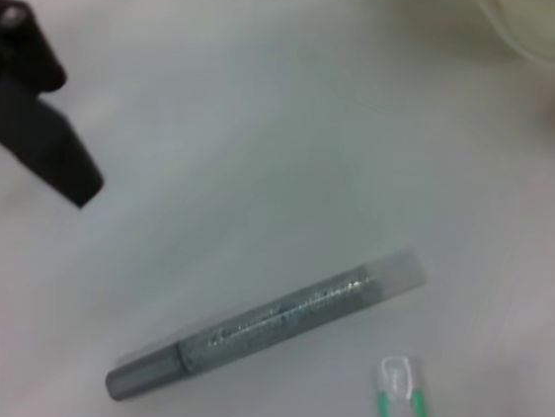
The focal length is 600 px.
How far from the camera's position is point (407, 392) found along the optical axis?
0.712 ft

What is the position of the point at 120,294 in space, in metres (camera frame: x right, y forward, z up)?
(-0.068, 0.260, -0.038)

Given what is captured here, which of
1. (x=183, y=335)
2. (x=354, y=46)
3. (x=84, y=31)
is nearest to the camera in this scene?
(x=183, y=335)

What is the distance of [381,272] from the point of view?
0.769 ft

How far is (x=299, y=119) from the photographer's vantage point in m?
0.271

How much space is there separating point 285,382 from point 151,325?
0.063 meters

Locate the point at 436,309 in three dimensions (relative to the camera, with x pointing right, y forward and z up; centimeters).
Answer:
(5.9, 22.5, -3.8)

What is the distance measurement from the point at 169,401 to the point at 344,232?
0.097 m

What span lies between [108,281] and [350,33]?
6.24 inches

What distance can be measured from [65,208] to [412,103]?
0.167 metres

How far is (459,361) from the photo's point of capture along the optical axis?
0.217m

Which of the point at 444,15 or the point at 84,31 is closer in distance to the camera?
the point at 444,15

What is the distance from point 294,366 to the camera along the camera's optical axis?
231 millimetres

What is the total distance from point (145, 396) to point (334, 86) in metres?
0.156

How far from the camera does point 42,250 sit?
0.279 meters

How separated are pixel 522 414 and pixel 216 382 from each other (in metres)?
0.111

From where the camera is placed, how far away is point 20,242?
0.283 m

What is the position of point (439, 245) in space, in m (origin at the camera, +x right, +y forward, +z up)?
(0.063, 0.234, -0.014)

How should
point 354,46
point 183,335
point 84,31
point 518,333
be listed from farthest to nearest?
point 84,31, point 354,46, point 183,335, point 518,333

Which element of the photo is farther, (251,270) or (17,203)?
(17,203)

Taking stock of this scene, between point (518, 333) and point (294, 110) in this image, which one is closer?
point (518, 333)

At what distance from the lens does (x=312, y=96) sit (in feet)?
0.898

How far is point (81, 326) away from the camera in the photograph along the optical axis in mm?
259
